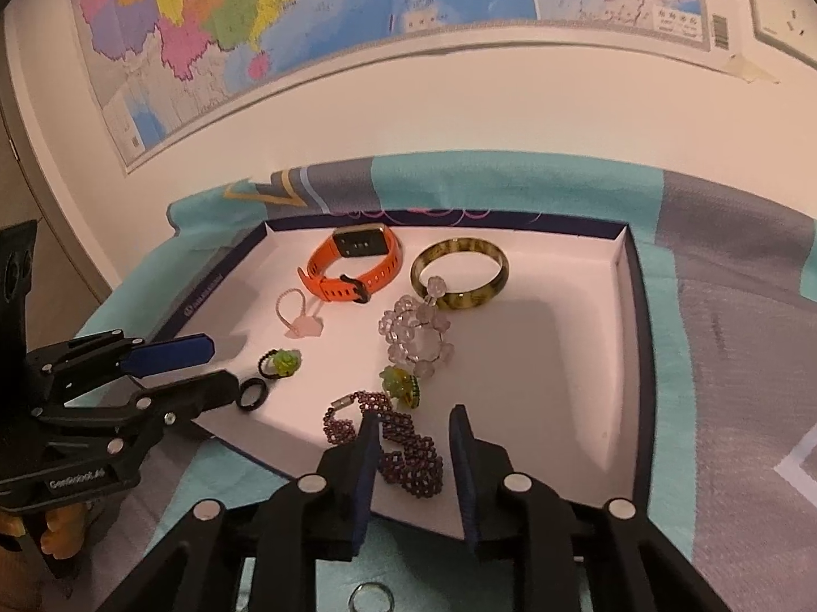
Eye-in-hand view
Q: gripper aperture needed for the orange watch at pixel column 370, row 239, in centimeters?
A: About 6.7 centimeters, judging by the image.
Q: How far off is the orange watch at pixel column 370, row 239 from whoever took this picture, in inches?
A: Roughly 9.5 inches.
